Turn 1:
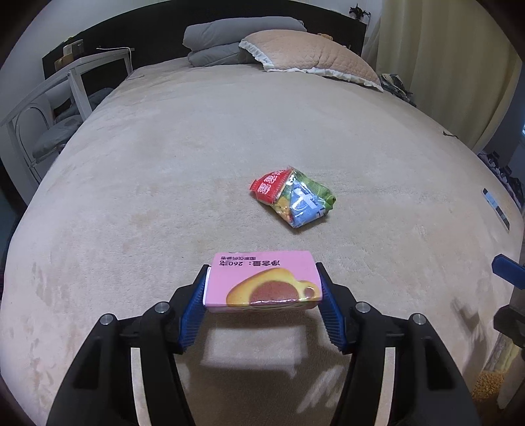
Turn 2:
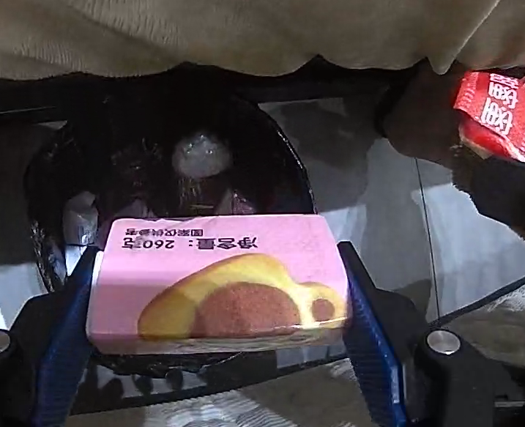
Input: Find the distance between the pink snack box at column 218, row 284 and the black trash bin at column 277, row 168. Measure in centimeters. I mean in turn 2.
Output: 31.6
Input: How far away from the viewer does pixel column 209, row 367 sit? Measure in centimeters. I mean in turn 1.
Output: 10.1
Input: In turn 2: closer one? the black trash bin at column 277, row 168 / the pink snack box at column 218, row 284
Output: pink snack box
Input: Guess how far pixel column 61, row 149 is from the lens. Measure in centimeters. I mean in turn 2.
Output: 31.8
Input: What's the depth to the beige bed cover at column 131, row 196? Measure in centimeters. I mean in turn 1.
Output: 17.4
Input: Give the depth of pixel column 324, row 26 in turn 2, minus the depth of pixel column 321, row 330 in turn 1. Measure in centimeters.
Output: 4.3
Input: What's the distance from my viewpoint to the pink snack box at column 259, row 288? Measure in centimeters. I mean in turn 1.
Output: 9.6
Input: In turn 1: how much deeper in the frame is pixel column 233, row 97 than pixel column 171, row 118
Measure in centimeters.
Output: 7.9
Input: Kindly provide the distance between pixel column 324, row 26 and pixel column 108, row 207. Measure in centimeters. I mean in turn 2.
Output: 33.8
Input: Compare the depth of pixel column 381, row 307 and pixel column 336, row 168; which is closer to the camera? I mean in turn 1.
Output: pixel column 381, row 307
